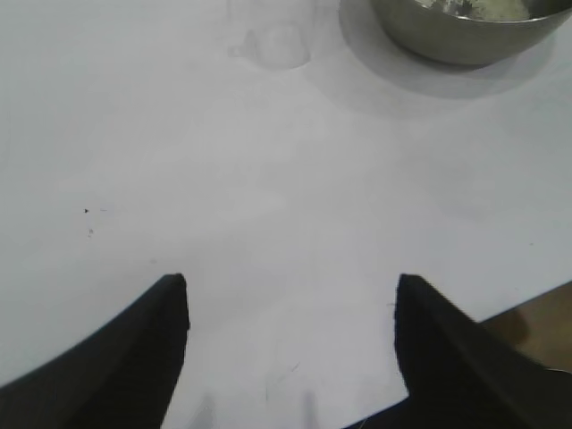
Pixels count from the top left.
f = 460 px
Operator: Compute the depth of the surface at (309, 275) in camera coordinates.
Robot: roughly 0.34 m
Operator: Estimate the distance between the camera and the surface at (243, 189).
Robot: roughly 0.38 m
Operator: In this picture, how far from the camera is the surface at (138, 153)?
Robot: roughly 0.40 m
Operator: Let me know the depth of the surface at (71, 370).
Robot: roughly 0.08 m
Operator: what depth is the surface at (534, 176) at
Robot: roughly 0.38 m
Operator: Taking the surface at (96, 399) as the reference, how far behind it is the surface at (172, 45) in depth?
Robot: roughly 0.39 m
